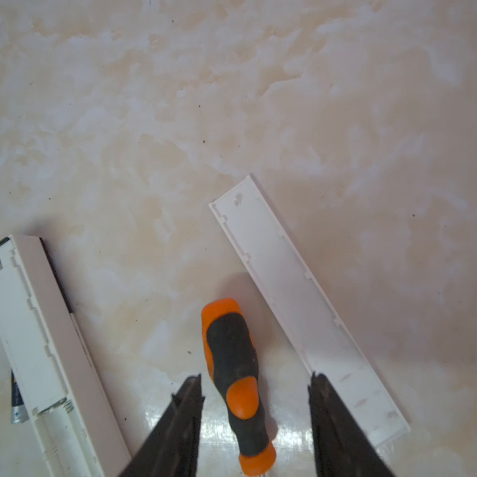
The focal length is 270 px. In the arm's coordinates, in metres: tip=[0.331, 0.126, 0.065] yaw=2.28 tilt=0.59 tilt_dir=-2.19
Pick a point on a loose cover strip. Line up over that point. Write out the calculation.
Loose cover strip: at (307, 305)
Spot straight below the gripper: (266, 346)
Gap right in the image ≈ 0.023 m
Gap up in the image ≈ 0.022 m
Image right, in the arm's axes = (cos(yaw), sin(yaw)) = (cos(2.28), sin(2.28)) = (-0.651, 0.759)
Image up, in the arm's axes = (-sin(yaw), cos(yaw)) = (-0.759, -0.651)
Move = gap right * image right + gap up * image up = 0.023 * (-0.651, 0.759) + 0.022 * (-0.759, -0.651) = (-0.032, 0.003) m
Target = tip + move = (0.331, 0.126) + (-0.032, 0.003) = (0.299, 0.129) m
Distance to move = sqrt((-0.032)^2 + 0.003^2) = 0.032 m
Lined up before the move (within 0.02 m)? 0.032 >= 0.02, so no
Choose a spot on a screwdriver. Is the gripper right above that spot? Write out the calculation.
Screwdriver: at (236, 372)
Spot straight below the gripper: (266, 346)
Gap right in the image ≈ -0.012 m
Gap up in the image ≈ -0.004 m
Image right, in the arm's axes = (cos(yaw), sin(yaw)) = (cos(2.28), sin(2.28)) = (-0.651, 0.759)
Image up, in the arm's axes = (-sin(yaw), cos(yaw)) = (-0.759, -0.651)
Move = gap right * image right + gap up * image up = -0.012 * (-0.651, 0.759) + (-0.004) * (-0.759, -0.651) = (0.011, -0.007) m
Target = tip + move = (0.331, 0.126) + (0.011, -0.007) = (0.342, 0.119) m
Distance to move = sqrt(0.011^2 + (-0.007)^2) = 0.013 m
Lined up (within 0.02 m)? 0.013 < 0.02, so yes
